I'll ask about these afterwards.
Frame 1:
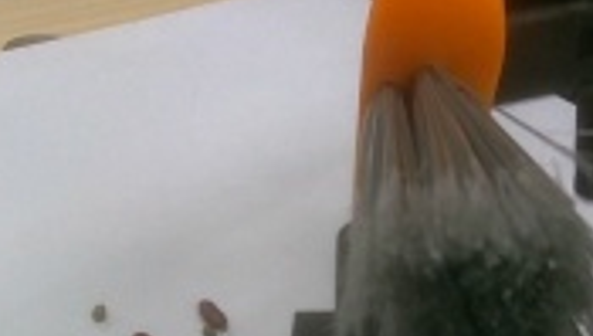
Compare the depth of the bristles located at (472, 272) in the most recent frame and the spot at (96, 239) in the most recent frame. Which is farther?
The spot at (96, 239) in the most recent frame.
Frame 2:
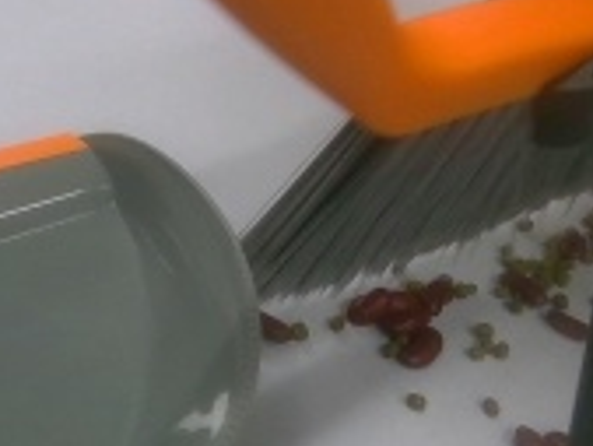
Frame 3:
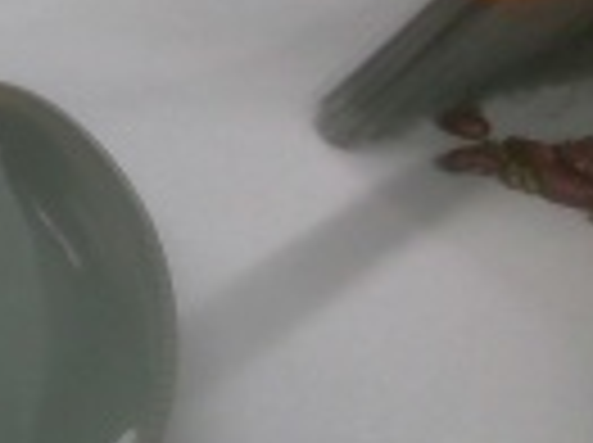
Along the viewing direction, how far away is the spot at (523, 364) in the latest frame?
Approx. 9.5 inches.
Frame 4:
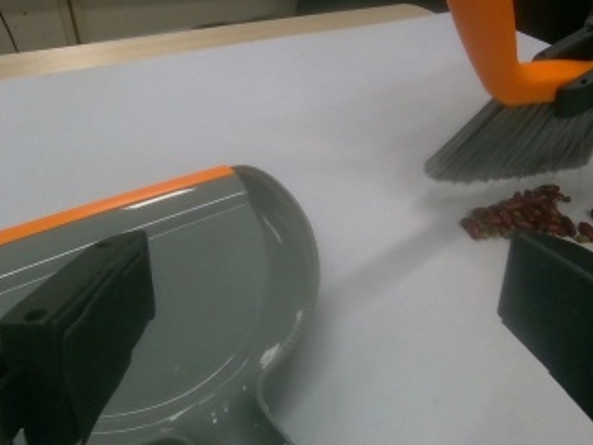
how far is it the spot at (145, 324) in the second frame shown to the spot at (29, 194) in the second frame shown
Approx. 2.3 inches.
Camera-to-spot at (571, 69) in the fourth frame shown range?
Approx. 8.8 inches.
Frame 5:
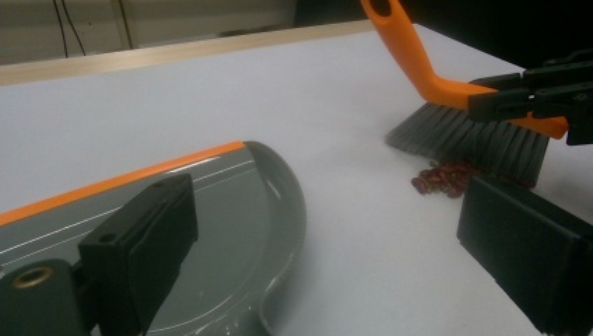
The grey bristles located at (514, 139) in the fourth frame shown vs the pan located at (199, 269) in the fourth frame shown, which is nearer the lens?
The pan.
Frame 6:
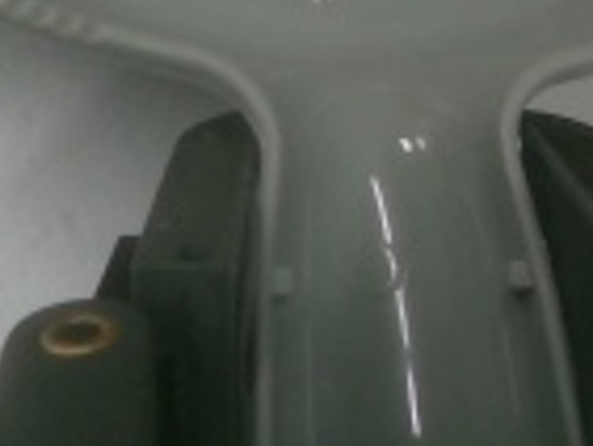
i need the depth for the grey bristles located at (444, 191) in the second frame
Approx. 8.2 inches.
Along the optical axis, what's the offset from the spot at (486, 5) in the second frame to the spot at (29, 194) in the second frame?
Approx. 1.7 inches.
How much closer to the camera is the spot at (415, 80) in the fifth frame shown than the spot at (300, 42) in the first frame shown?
9.9 inches.
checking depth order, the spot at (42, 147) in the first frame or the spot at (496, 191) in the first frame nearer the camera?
The spot at (496, 191) in the first frame.
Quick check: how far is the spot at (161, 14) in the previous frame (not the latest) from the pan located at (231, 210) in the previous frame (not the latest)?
Approx. 55.4 inches.
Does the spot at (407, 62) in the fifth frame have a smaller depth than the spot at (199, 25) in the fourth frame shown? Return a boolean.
True
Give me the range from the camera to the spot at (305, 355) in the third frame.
Approx. 8.8 inches.
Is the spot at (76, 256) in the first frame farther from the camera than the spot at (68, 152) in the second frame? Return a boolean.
True
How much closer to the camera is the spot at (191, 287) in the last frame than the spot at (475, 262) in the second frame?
7.4 inches.
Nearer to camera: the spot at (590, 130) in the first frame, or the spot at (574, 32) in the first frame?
The spot at (590, 130) in the first frame.
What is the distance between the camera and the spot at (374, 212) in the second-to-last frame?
Approx. 9.3 inches.
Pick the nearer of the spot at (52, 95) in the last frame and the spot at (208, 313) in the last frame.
The spot at (208, 313) in the last frame.
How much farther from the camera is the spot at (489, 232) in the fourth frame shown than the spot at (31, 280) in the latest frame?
5.2 inches.
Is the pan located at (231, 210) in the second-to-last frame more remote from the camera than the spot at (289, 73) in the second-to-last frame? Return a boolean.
False
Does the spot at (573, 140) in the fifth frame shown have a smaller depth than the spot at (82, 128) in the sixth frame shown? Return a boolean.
False
